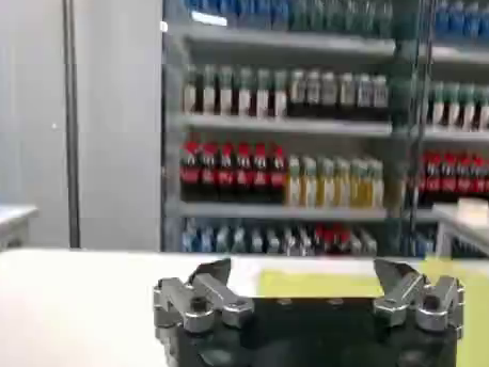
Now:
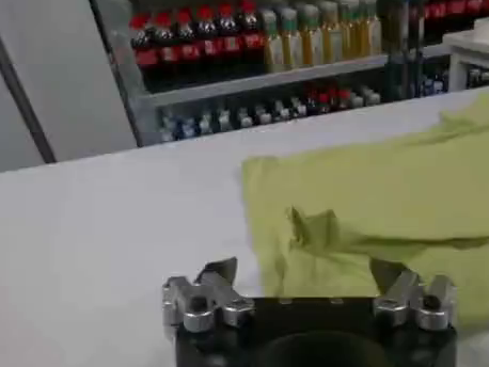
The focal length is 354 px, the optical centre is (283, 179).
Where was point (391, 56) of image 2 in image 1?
[389, 213]
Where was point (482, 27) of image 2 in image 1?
[464, 204]
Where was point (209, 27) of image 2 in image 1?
[245, 161]
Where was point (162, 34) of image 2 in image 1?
[207, 159]
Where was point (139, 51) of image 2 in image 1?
[186, 168]
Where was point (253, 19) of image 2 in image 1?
[281, 163]
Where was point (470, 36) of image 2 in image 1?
[455, 212]
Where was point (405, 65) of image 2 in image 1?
[400, 224]
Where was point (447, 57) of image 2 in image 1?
[440, 222]
